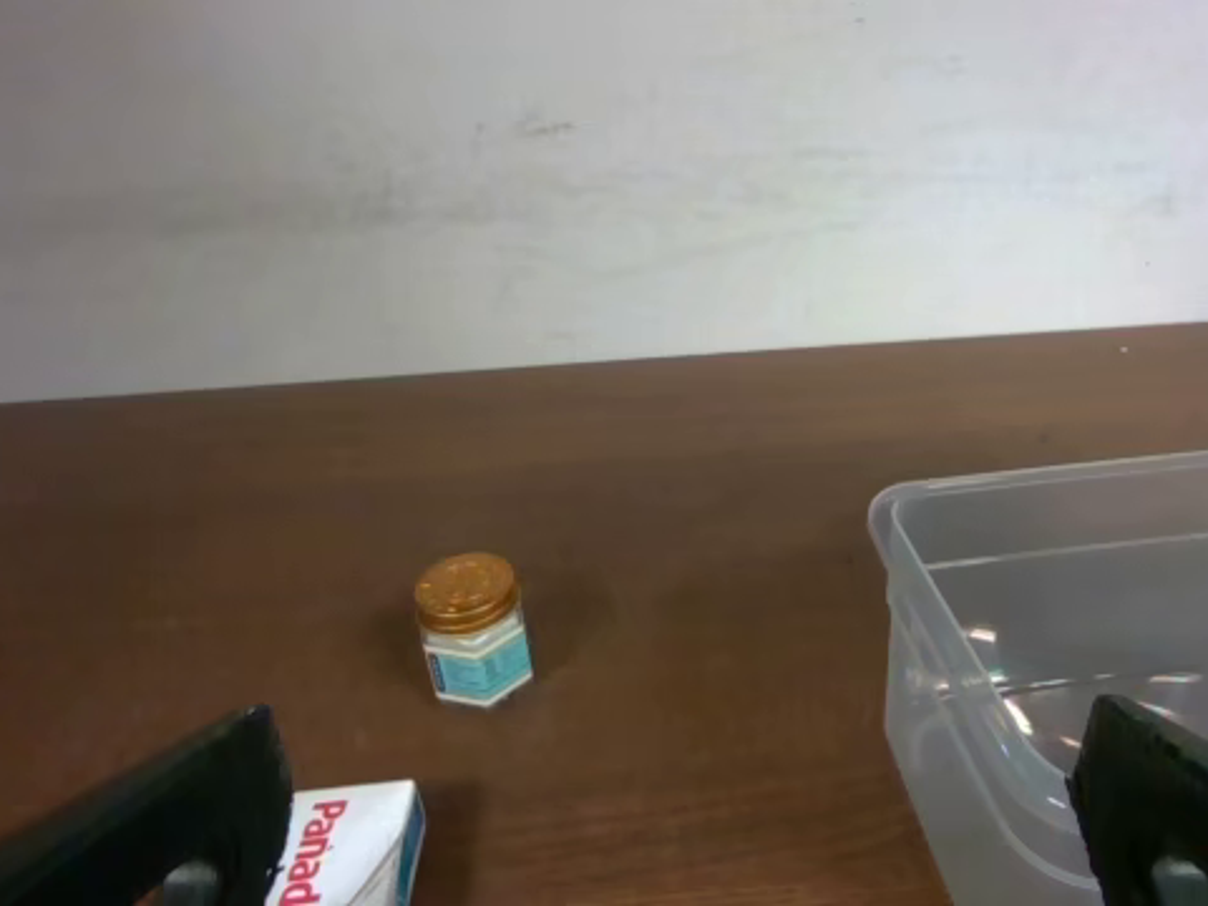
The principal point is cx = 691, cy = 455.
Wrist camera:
**What is the position of the gold lid in m, measured from the camera along the axes x forward, y left, z up?**
0.308, 0.084, -0.052

